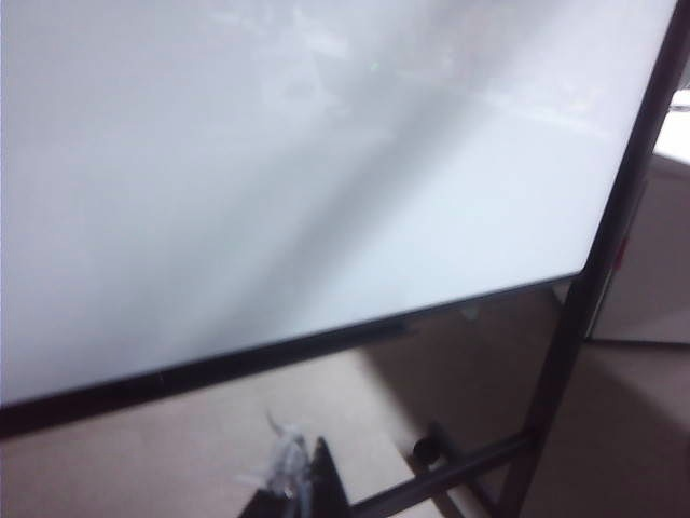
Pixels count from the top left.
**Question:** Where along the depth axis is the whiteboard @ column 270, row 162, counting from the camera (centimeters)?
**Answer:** That's 41.7 centimeters.

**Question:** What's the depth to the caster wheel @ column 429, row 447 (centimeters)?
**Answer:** The caster wheel @ column 429, row 447 sits about 123.1 centimeters away.

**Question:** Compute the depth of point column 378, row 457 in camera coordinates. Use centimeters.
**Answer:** Its depth is about 125.8 centimeters.

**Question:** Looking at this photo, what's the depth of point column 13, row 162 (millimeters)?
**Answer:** Maybe 331 millimeters.

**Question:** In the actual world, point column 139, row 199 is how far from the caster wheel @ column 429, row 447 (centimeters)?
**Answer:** Approximately 105.6 centimeters.

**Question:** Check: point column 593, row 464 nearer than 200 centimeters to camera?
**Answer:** yes

